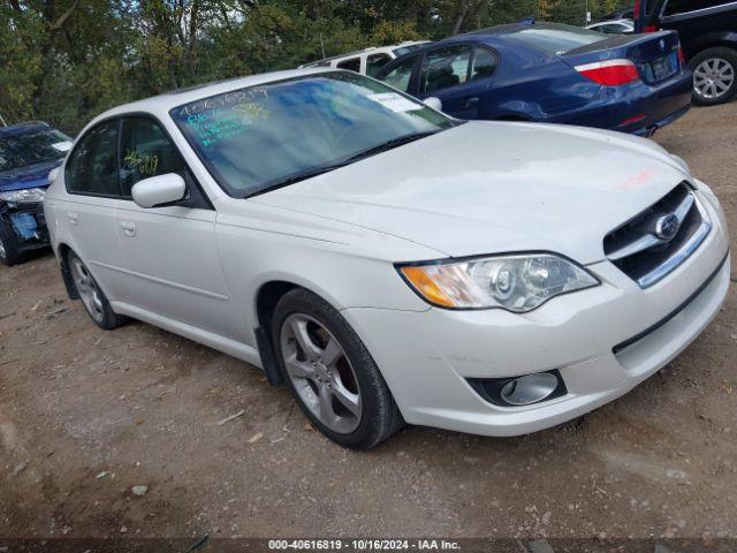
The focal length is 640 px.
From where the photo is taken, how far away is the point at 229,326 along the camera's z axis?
314 centimetres

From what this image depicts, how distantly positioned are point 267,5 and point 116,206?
1171cm

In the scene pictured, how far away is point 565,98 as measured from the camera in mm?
5359

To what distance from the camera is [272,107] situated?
11.1ft

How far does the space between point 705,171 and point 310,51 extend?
12126mm

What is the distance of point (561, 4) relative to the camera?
99.2ft

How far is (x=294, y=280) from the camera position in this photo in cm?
254

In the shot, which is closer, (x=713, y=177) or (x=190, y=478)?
(x=190, y=478)

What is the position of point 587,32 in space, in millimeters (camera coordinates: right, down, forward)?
(2207, -2450, 6406)

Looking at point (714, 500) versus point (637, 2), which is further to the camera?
point (637, 2)

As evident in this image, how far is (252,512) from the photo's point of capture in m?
2.54

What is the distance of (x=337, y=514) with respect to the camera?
2428mm

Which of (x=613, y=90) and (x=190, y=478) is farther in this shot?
(x=613, y=90)

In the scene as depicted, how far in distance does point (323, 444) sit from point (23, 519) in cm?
136

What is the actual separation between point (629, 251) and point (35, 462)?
2.99 metres

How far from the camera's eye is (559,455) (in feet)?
8.16

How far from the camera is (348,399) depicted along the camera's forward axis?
262 centimetres

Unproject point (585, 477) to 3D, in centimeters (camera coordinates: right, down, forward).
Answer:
(80, 74, 235)

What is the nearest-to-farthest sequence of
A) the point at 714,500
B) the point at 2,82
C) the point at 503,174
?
1. the point at 714,500
2. the point at 503,174
3. the point at 2,82

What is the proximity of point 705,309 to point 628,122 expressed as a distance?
310cm

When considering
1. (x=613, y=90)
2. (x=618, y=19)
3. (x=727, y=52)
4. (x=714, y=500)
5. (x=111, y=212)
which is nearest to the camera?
(x=714, y=500)

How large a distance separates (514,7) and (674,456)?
85.9ft

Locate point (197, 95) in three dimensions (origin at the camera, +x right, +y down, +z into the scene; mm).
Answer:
(-936, -992, 3484)
